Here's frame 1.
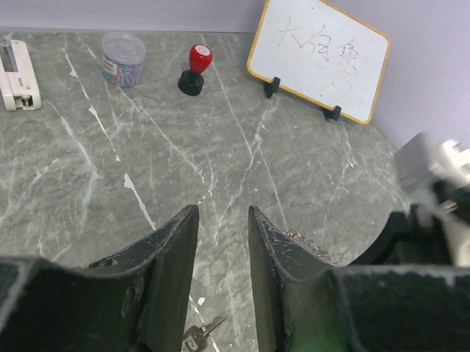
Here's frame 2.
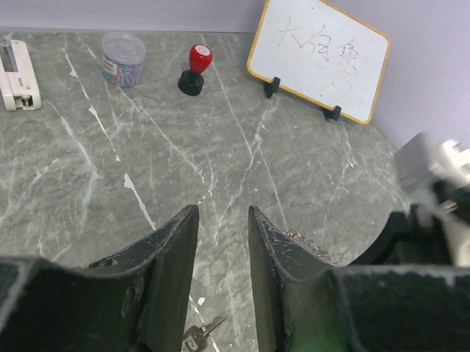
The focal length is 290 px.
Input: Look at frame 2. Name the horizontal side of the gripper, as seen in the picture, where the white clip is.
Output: left
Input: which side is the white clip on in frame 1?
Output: left
